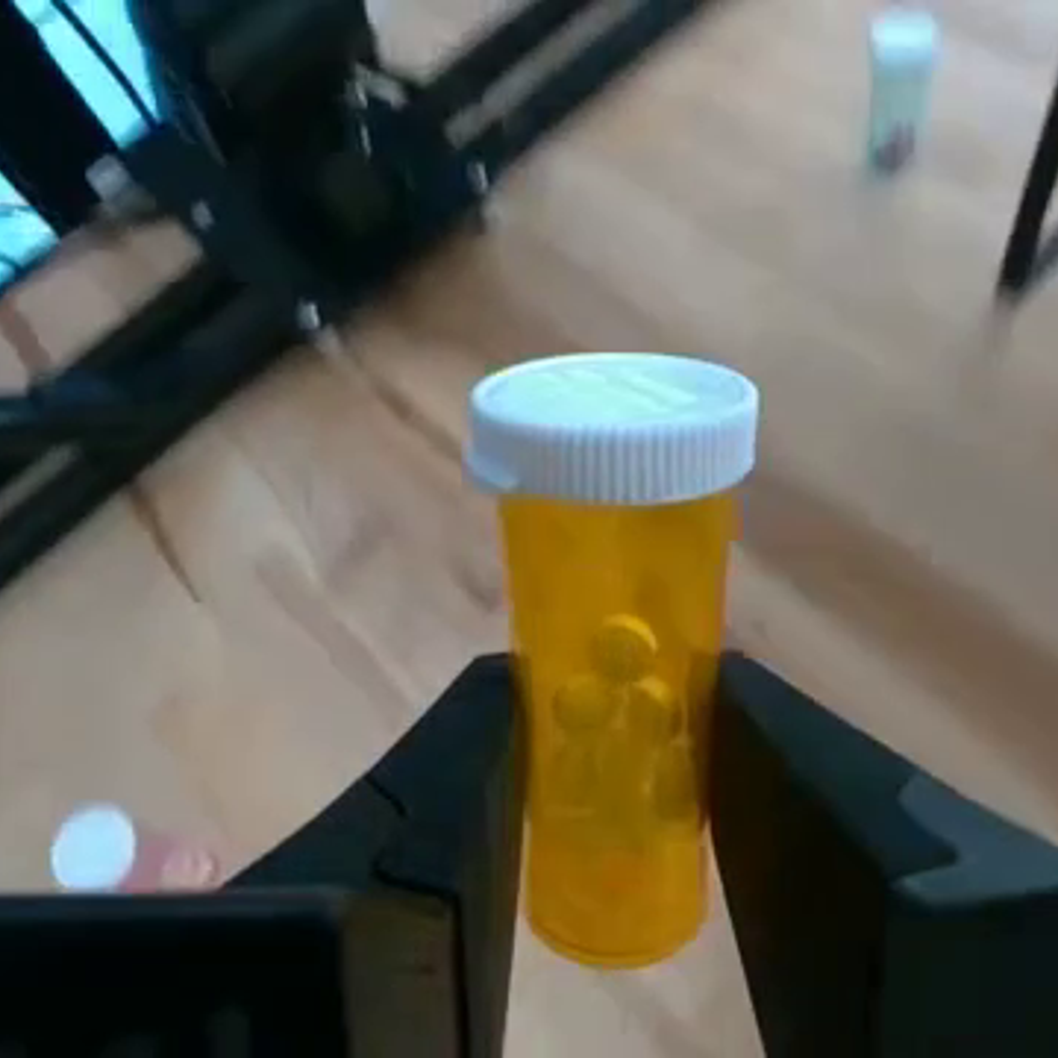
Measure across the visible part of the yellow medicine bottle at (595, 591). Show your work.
True span ≈ 6.6 cm
Opposite edges: (558, 949), (620, 353)
Span in pixels = √((620 - 558)² + (949 - 353)²) = 599 px
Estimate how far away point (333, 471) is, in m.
0.424
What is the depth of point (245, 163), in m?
0.416
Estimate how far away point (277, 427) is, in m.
0.442
